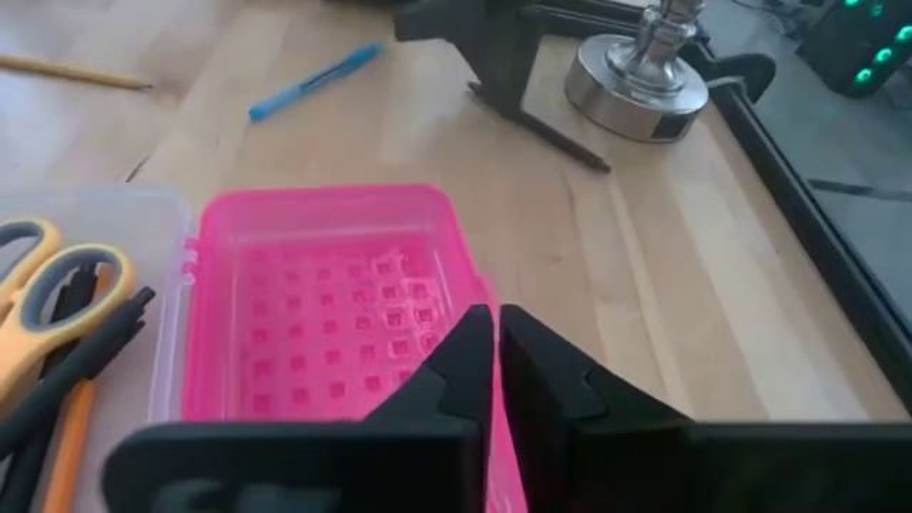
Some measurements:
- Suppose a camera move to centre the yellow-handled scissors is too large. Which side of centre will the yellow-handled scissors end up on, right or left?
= right
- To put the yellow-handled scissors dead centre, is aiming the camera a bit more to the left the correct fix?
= yes
